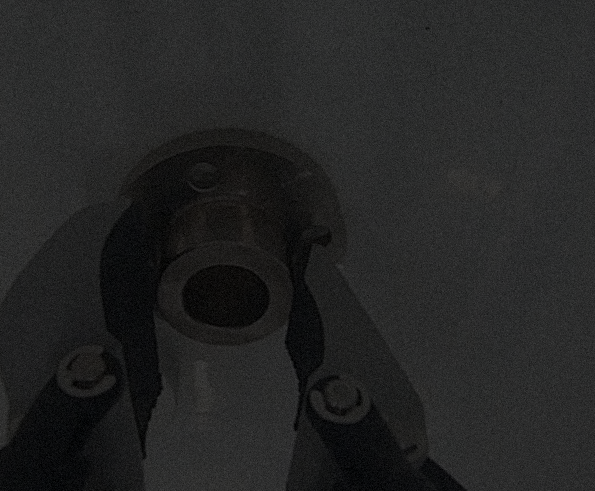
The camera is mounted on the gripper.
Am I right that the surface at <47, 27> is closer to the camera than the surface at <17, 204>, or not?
yep
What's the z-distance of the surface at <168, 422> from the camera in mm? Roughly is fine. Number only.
175
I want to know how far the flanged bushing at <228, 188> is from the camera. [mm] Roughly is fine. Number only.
120
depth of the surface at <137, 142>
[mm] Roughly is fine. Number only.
117
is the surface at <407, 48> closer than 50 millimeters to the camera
nope
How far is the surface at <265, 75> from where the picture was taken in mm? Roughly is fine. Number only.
113
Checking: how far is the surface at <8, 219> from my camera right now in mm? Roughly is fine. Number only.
124
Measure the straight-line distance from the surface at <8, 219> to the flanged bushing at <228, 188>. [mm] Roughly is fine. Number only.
55
